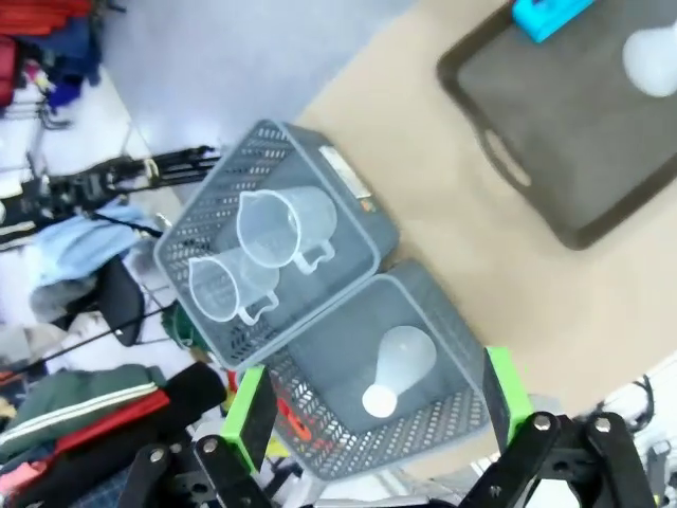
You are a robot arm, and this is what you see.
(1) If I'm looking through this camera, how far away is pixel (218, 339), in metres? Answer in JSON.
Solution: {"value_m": 0.55}
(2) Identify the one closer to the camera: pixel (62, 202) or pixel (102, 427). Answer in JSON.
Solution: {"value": "pixel (62, 202)"}
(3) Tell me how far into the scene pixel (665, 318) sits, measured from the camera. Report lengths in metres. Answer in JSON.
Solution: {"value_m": 0.38}
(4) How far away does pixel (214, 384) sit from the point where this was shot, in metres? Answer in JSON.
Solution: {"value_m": 1.57}
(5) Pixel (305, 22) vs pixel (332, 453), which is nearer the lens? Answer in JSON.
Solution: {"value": "pixel (332, 453)"}
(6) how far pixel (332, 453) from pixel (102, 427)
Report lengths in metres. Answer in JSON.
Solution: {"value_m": 0.95}
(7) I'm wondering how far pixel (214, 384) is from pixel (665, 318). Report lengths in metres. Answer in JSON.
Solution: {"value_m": 1.62}
